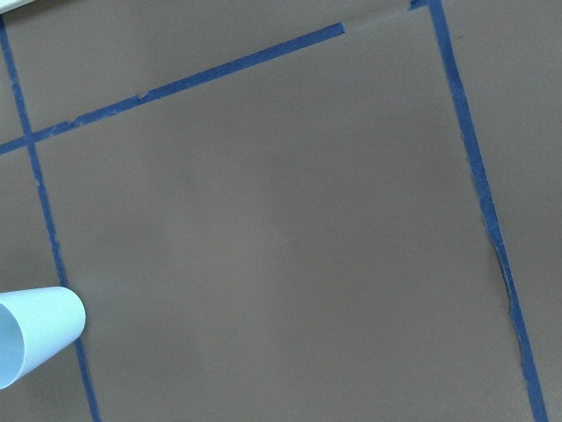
Input: How far is the surface at (x=152, y=116) from me, looking through this camera?
Output: 375 mm
Input: Find the distance between the surface at (x=242, y=241) and the surface at (x=522, y=223).
Output: 225 mm
Input: How far from the camera would you say the surface at (x=506, y=333) is?
Output: 315 mm
Input: Of the surface at (x=464, y=102) and the surface at (x=183, y=335), which sits deeper in the scene?
Output: The surface at (x=183, y=335)
Input: nearer the camera? the surface at (x=522, y=223) or the surface at (x=242, y=241)
Output: The surface at (x=522, y=223)
